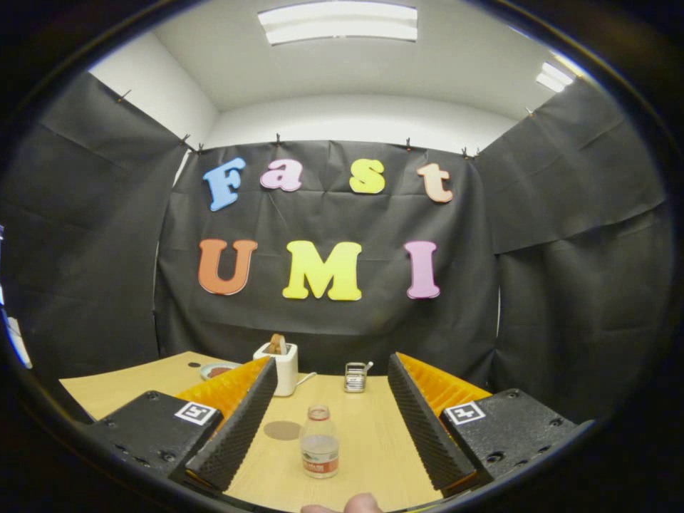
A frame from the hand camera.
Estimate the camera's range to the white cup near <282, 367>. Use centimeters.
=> About 59.3 cm.
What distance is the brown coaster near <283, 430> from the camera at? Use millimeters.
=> About 386 mm.
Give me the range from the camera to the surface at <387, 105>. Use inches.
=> About 70.7 in.
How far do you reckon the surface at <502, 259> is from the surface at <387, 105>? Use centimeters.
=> About 192.1 cm.
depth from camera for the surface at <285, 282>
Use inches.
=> About 40.2 in.
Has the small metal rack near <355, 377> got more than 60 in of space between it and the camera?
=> No.
